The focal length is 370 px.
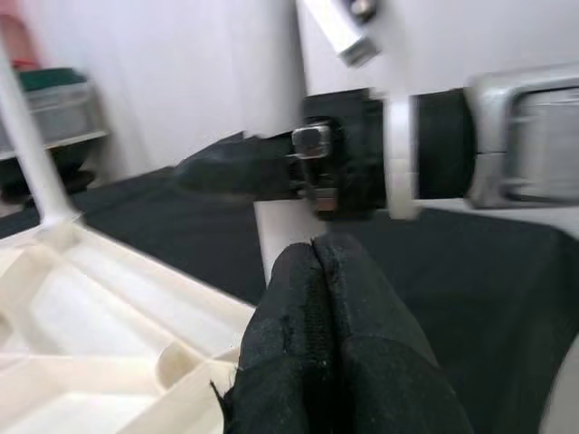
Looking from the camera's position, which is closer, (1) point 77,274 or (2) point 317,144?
(2) point 317,144

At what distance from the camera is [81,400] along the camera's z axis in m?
0.24

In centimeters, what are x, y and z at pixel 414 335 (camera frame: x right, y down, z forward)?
(2.0, 1.8, 6.2)

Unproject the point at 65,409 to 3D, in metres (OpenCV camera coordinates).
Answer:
(-0.144, 0.115, 0.239)

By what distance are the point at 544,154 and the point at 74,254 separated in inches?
18.05

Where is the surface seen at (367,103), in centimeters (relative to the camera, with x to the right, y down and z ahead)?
(2.9, -4.9, 15.0)

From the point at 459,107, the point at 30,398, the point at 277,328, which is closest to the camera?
the point at 277,328

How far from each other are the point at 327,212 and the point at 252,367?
120 millimetres

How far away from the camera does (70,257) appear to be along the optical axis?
1.408ft

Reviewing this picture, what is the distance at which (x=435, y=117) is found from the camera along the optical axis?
14.6 centimetres

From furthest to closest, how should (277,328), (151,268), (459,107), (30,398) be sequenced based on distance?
(151,268), (30,398), (459,107), (277,328)

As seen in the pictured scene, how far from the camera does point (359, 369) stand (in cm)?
5.8

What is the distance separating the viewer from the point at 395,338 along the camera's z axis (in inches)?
2.36

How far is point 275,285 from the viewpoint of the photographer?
0.242 ft

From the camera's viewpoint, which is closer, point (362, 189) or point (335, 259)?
point (335, 259)

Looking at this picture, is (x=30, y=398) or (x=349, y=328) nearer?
(x=349, y=328)

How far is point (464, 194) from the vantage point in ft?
0.52

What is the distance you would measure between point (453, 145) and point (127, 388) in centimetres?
23.5

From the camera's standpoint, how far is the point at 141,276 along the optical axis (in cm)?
35.3

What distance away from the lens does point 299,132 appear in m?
0.15

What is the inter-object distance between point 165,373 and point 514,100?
0.22 meters

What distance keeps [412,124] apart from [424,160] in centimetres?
1.5

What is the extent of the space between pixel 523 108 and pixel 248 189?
0.375ft
